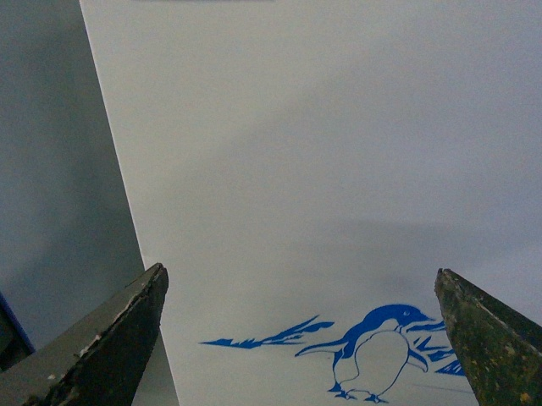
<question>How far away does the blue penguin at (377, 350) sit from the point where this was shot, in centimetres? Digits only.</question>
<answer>24.8</answer>
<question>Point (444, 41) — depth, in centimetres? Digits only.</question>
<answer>15.1</answer>
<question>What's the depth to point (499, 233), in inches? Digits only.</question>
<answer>7.5</answer>
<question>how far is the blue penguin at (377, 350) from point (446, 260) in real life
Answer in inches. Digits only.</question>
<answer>3.6</answer>
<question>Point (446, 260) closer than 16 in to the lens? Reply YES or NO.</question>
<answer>YES.</answer>
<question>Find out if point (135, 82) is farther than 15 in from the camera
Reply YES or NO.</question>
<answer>NO.</answer>
